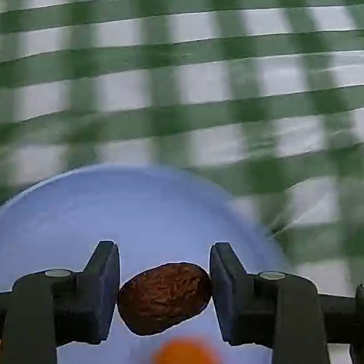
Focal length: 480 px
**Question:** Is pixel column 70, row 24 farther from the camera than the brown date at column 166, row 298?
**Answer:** Yes.

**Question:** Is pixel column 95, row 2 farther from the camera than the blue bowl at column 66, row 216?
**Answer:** Yes.

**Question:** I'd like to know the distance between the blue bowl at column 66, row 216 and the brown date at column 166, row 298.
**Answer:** They're about 17.0 cm apart.

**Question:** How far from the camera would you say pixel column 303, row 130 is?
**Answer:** I'd say 32.9 cm.

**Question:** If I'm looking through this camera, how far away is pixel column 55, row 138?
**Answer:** About 32.4 cm.

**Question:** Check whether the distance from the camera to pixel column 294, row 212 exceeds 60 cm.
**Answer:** No.

